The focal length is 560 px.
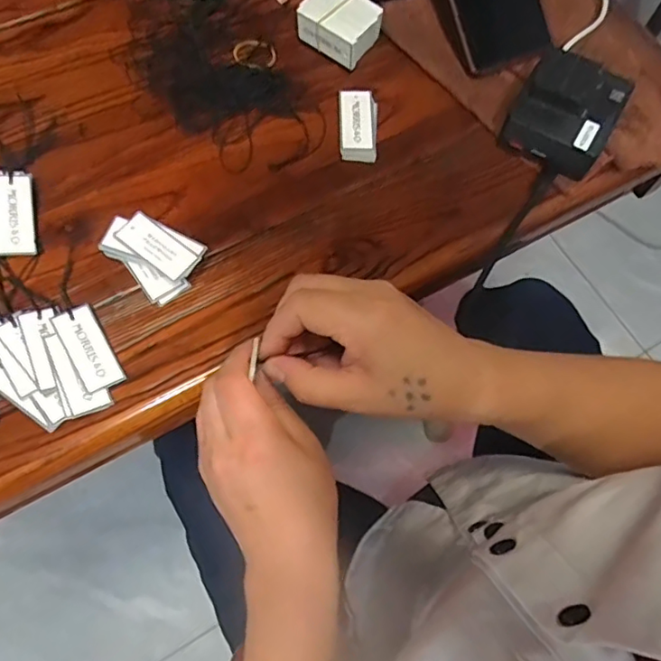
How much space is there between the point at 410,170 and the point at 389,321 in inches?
8.12

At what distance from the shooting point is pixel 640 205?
1.24 meters

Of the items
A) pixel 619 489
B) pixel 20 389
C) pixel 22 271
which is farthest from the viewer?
pixel 22 271

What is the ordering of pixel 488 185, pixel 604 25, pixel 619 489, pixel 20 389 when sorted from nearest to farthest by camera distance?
pixel 619 489
pixel 20 389
pixel 488 185
pixel 604 25

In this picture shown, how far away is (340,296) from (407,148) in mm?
212

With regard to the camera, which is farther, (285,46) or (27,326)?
(285,46)

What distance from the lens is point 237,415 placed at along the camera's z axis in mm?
289

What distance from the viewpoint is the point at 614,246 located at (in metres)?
1.24

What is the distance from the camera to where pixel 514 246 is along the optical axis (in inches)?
17.32

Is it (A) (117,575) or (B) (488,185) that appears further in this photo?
(A) (117,575)

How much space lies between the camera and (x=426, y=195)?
17.01 inches

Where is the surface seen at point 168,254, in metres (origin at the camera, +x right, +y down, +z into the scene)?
(-0.110, -0.052, 0.383)

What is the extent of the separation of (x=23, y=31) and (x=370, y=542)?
51.8cm

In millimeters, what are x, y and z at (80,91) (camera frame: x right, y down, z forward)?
(-201, -192, 454)

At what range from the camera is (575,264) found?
122.1cm

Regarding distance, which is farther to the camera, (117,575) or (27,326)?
(117,575)

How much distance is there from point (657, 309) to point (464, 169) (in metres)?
0.98

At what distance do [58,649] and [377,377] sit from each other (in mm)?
958

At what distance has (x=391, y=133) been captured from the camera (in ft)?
1.48

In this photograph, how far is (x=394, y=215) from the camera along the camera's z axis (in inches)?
16.71

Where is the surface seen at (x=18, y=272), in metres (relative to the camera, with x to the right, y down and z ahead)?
(-0.217, -0.041, 0.393)

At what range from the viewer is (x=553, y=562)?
248 mm

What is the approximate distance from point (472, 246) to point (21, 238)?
0.32 m
